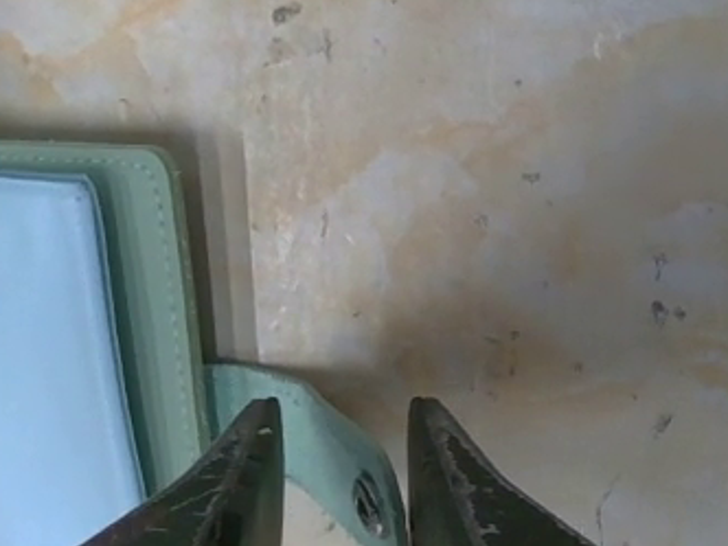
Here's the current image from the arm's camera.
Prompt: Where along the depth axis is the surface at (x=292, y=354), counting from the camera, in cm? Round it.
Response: It's about 17 centimeters away.

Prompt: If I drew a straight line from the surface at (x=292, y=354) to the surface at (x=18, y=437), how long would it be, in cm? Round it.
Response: Just about 6 centimeters.

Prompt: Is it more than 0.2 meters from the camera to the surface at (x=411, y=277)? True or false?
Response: false

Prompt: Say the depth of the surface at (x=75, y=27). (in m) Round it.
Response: It's 0.17 meters away.

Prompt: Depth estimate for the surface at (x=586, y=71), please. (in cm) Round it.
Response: 13 centimeters or so.

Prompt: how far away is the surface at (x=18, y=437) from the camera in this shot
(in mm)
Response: Somewhere near 187 millimeters.

